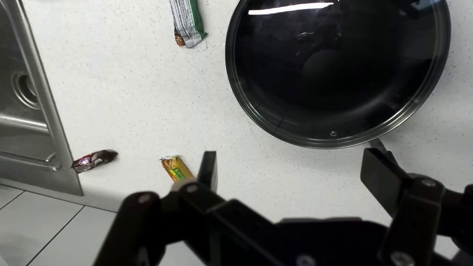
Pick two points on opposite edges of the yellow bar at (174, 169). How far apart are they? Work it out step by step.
Actual size ≈ 4.2 cm
Opposite edges: (168, 174), (184, 163)
Size in pixels = sqrt((184 - 168)^2 + (174 - 163)^2) = 19 px
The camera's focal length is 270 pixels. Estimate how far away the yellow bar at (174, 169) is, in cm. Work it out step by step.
Distance from the camera = focal length * actual size / size in pixels = 270 * 4.2 / 19 = 59.7 cm
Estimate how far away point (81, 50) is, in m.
0.514
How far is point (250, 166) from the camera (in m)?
0.561
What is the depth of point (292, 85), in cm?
44.9
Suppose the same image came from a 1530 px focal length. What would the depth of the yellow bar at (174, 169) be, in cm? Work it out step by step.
Distance from the camera = focal length * actual size / size in pixels = 1530 * 4.2 / 19 = 338.2 cm
